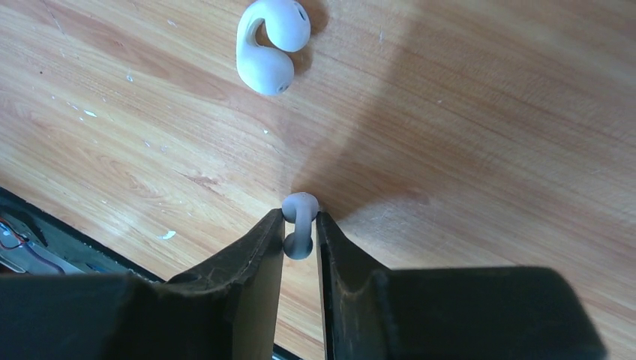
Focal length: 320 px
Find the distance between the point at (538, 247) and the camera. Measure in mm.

111

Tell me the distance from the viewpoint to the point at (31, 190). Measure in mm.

320

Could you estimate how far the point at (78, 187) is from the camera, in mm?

259

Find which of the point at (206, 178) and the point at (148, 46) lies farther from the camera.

point at (206, 178)

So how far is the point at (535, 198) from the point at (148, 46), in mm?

148

